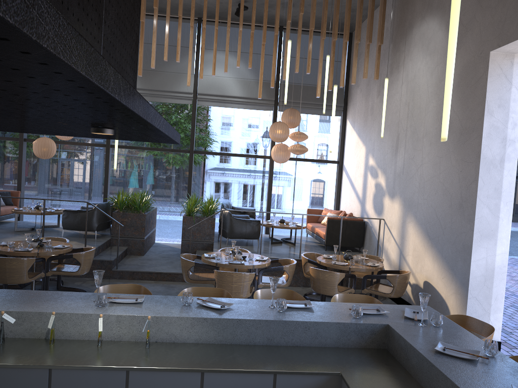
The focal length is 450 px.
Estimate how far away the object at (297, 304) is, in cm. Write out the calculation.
Edges: (286, 305), (312, 305)
Physical span ≈ 20.4 cm
Apparent span = 312 - 286 = 26 px
Depth = focal length × physical span / apparent span = 450 × 20.4 / 26 = 353.1 cm
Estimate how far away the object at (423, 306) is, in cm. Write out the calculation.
Edges: (424, 292), (424, 326)
Physical span ≈ 24.4 cm
Apparent span = 326 - 292 = 34 px
Depth = focal length × physical span / apparent span = 450 × 24.4 / 34 = 322.9 cm
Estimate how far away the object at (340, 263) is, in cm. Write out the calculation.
Edges: (331, 262), (348, 264)
Physical span ≈ 26.9 cm
Apparent span = √((348 - 331)² + (264 - 262)²) = 17 px
Depth = focal length × physical span / apparent span = 450 × 26.9 / 17 = 712.1 cm
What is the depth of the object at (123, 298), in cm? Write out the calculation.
Edges: (107, 298), (144, 299)
Physical span ≈ 27.5 cm
Apparent span = √((144 - 107)² + (299 - 298)²) = 37 px
Depth = focal length × physical span / apparent span = 450 × 27.5 / 37 = 334.5 cm
